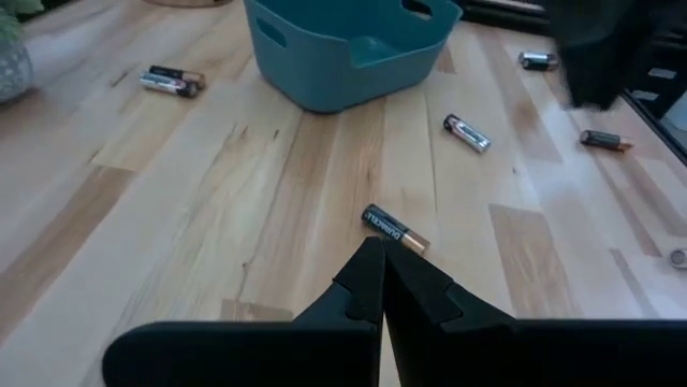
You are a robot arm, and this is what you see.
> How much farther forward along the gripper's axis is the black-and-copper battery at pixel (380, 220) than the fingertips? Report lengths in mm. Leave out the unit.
117
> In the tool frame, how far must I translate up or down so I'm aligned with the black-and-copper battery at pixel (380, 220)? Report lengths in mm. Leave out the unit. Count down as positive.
39
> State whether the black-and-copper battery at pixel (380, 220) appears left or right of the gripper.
right
